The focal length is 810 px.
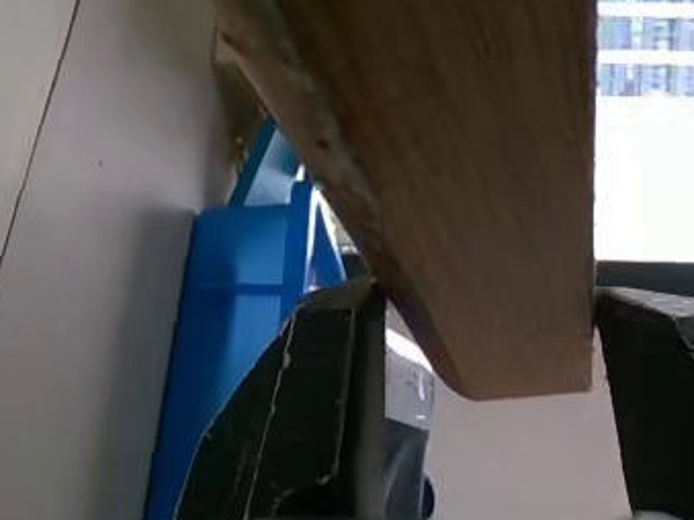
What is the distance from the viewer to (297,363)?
0.078 meters

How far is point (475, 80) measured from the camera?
0.226ft

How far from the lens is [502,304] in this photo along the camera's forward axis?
0.101 m

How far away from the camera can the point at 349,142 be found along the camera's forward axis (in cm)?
7.3

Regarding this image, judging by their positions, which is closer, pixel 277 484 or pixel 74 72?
pixel 277 484

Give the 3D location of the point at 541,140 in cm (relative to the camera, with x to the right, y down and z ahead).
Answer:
(1.8, -1.1, 7.3)

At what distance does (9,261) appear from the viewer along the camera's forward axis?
281 mm

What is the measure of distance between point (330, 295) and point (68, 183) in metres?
0.256

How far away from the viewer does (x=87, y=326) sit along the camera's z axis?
0.340 meters

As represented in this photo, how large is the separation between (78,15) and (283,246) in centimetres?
15.1

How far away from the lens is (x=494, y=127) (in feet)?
0.237

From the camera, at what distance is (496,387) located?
130 mm

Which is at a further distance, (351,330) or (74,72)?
(74,72)

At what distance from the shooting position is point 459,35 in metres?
0.067

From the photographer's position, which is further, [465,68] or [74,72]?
[74,72]

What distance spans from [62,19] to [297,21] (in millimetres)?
290

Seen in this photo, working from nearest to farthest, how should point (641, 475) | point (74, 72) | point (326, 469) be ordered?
1. point (326, 469)
2. point (641, 475)
3. point (74, 72)

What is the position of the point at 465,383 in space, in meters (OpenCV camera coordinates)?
(0.019, 0.020, 0.128)

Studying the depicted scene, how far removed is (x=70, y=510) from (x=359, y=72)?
290mm

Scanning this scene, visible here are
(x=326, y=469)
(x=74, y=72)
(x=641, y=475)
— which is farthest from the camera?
(x=74, y=72)

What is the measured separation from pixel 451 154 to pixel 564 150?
0.034 ft

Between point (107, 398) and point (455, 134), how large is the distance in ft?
1.020

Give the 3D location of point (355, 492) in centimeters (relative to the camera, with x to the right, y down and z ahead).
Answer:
(0.1, 1.9, 6.6)
